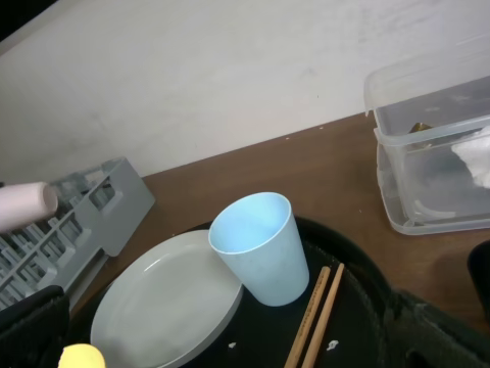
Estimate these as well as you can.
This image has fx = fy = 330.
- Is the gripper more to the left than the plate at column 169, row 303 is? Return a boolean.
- false
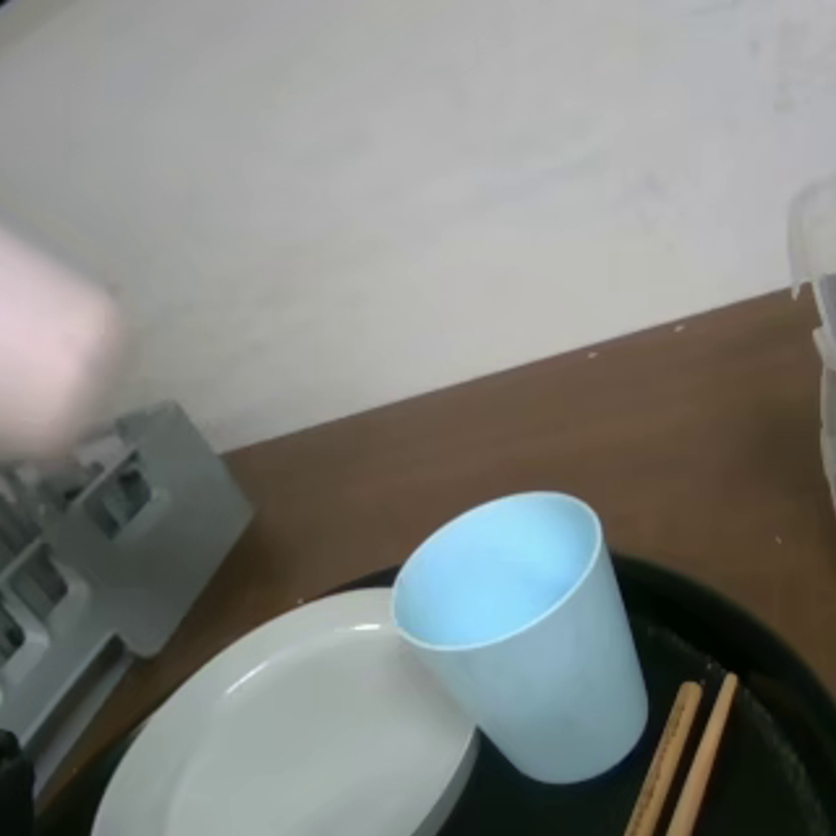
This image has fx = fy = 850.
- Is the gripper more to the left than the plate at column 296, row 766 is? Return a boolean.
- false
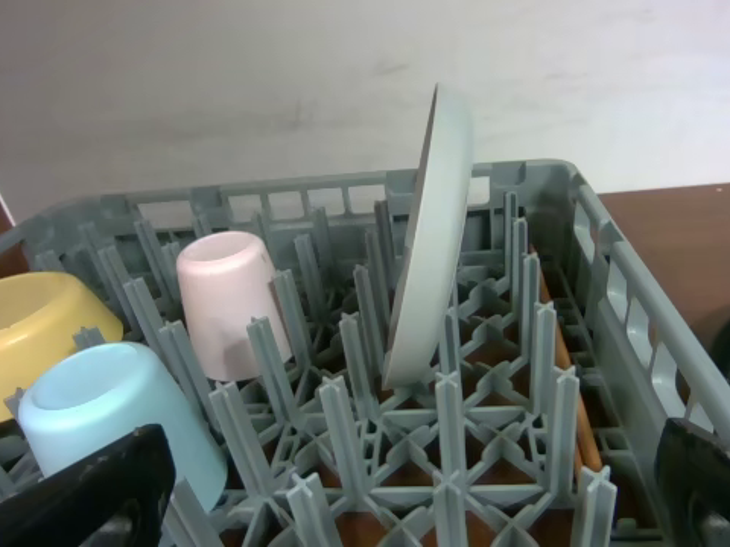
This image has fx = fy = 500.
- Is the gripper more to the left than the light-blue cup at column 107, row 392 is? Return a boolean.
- false
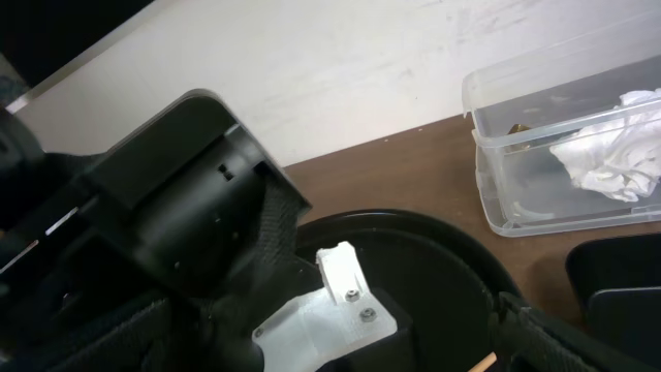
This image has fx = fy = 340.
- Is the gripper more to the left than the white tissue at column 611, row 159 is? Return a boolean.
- true
